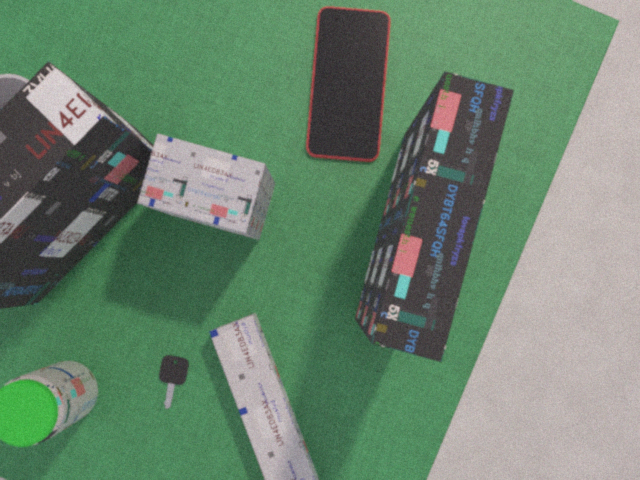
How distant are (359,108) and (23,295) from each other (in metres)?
0.370

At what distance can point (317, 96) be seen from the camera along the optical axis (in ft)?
2.839

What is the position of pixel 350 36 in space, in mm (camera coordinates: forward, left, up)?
(867, -31, 205)

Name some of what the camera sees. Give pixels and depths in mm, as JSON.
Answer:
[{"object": "jar", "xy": [45, 402], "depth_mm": 724}, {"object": "key", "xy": [173, 374], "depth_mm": 861}]

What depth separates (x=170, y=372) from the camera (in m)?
0.861

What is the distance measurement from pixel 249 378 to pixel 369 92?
30.7 centimetres

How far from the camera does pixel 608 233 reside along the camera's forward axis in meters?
1.561

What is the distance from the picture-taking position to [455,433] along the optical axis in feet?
5.082

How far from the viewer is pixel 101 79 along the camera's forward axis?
874 mm

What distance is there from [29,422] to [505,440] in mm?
1028

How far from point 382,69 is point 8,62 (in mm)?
380

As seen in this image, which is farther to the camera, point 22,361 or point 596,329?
point 596,329

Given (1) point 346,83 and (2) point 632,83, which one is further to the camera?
(2) point 632,83

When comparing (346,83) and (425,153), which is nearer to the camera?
(425,153)

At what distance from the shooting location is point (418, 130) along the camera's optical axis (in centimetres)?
68.8

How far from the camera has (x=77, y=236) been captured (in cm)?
78.3

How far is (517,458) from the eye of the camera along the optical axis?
1.548 metres

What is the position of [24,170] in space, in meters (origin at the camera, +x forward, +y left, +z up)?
(0.587, 0.201, 0.047)
